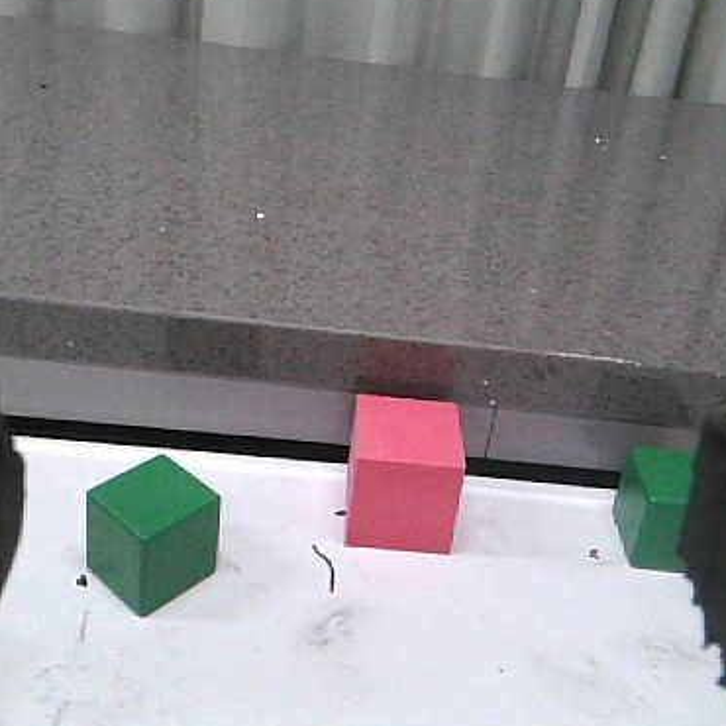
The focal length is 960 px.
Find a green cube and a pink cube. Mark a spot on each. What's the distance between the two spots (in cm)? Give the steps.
Green cube: at (150, 515), depth ≈ 46.5 cm
Pink cube: at (407, 456), depth ≈ 51.1 cm
Offset in the image plane ≈ 12.6 cm
Depth offset = 51.1 − 46.5 = 4.6 cm
Total distance = √(offset in the image plane² + depth offset²) = √(12.6² + 4.6²) = 13.4 cm
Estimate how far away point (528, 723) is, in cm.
44.3
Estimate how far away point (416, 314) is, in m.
0.581
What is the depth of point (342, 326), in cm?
55.8
